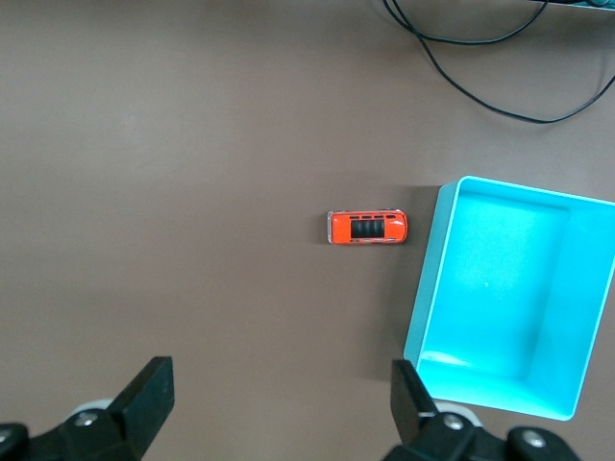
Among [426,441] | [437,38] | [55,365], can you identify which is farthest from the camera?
[55,365]

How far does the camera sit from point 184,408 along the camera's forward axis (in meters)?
0.64

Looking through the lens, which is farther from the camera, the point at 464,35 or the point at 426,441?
the point at 464,35

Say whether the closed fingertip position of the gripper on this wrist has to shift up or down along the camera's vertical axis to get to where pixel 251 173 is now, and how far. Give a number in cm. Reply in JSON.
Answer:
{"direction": "up", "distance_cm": 15.4}

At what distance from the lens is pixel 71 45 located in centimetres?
58.0

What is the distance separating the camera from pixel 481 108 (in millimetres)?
585

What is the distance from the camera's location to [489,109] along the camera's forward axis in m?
0.58

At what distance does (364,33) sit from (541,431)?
600 millimetres

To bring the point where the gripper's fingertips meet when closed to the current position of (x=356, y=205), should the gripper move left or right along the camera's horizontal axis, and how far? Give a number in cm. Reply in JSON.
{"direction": "right", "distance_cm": 8.5}

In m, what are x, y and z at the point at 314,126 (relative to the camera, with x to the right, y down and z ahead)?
(0.008, -0.168, 0.591)

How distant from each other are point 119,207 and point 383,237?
428 mm

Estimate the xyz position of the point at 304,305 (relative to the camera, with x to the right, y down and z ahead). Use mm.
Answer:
(-10, 123, 621)

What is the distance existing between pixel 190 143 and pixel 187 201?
9.2 cm

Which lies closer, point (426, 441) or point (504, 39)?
point (426, 441)

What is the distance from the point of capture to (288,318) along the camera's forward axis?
24.53 inches

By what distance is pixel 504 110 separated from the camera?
585 millimetres

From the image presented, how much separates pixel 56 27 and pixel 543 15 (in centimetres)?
75.8

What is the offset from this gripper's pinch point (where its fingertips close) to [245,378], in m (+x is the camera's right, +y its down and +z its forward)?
(-0.099, 0.192, 0.471)

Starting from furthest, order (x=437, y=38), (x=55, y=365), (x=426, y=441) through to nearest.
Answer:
(x=55, y=365), (x=437, y=38), (x=426, y=441)

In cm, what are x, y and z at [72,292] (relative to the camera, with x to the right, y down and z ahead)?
(-40.0, 10.2, 62.0)

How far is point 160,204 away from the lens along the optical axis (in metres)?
0.60

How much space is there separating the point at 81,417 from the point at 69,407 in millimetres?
689

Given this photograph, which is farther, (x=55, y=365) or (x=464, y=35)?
(x=55, y=365)

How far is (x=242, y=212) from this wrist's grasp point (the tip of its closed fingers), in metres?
0.46

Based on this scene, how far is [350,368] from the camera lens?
0.63m

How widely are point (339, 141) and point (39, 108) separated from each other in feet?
1.58

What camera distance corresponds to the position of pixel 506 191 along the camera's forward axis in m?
0.54
